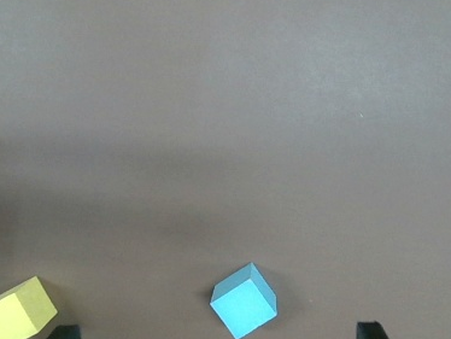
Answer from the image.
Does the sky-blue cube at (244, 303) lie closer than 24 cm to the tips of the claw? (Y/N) N.
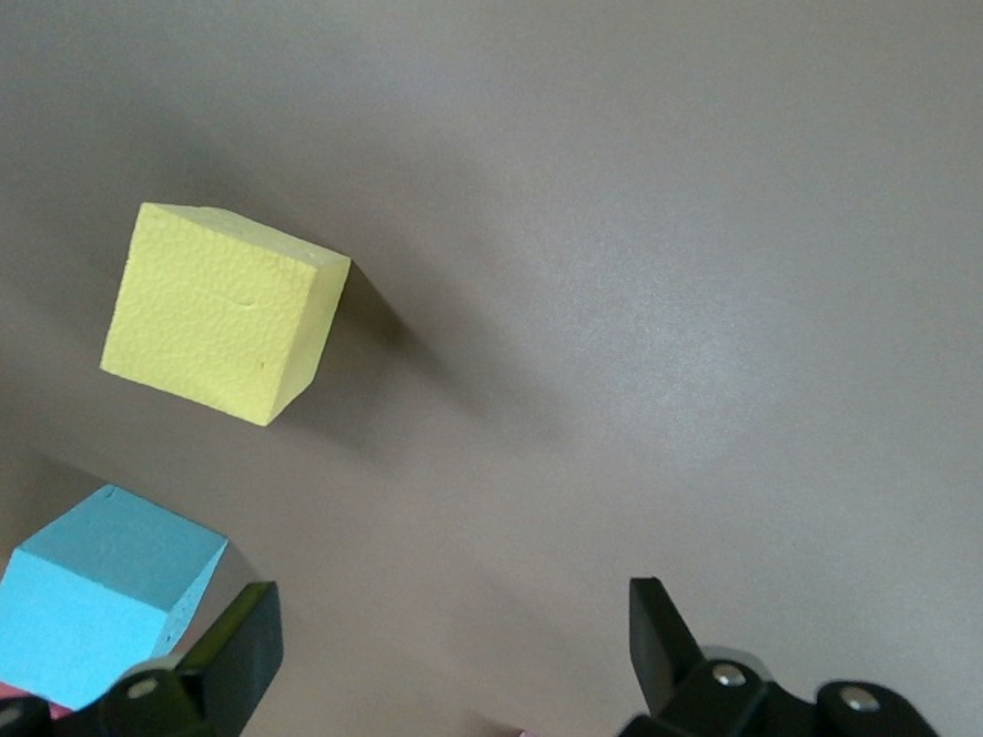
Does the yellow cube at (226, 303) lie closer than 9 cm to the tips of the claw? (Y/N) N.
